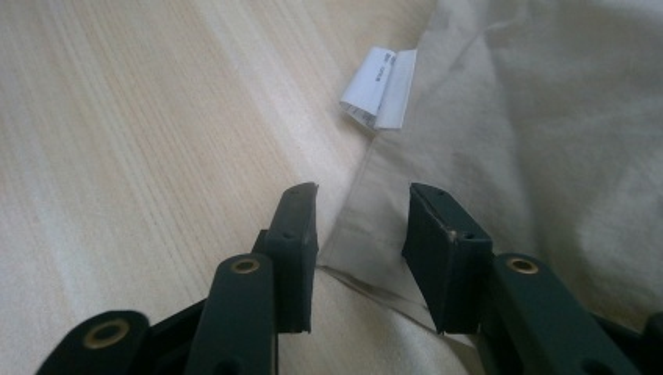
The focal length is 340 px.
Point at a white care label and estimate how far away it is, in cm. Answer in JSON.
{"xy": [374, 99], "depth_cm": 12.5}
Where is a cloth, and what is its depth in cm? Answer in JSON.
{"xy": [530, 135], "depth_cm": 9.6}
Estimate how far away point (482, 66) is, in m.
0.11
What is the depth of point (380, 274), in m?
0.12
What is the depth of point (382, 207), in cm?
12.1
